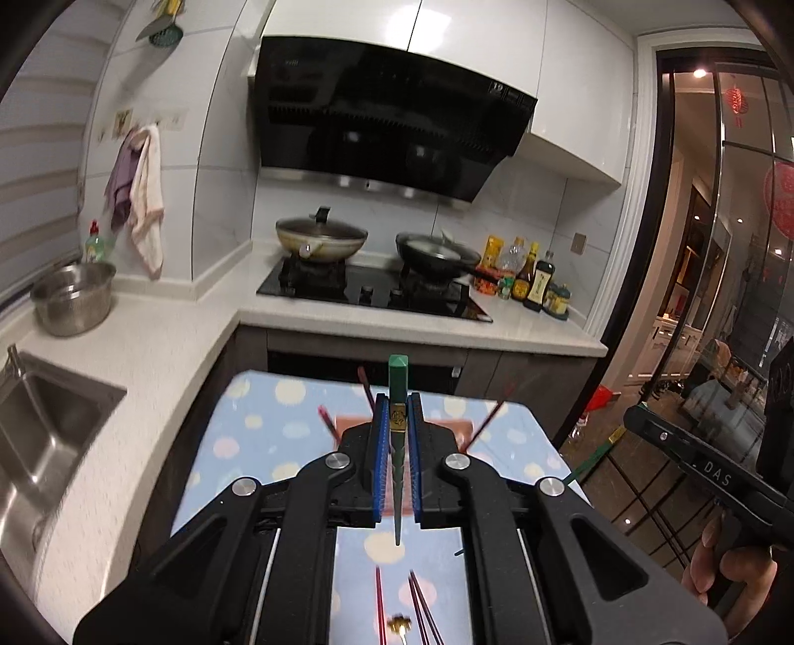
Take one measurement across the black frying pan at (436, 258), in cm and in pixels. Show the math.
True span ≈ 14.6 cm
Opposite edges: (443, 281), (449, 240)
Span in the image = √((449 − 443)² + (281 − 240)²) = 41 px
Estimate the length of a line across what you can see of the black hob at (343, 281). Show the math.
True span ≈ 70.8 cm
Opposite edges: (270, 272), (470, 297)
Span in the image = √((470 − 270)² + (297 − 272)²) = 202 px
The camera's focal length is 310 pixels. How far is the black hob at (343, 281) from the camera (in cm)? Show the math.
Depth = focal length × true span ÷ span in the image = 310 × 70.8 ÷ 202 = 108.7 cm
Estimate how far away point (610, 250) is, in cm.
102.5
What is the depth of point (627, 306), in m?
0.998
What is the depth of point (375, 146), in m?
0.985
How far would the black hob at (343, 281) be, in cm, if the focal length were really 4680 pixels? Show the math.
Depth = focal length × true span ÷ span in the image = 4680 × 70.8 ÷ 202 = 1640.3 cm
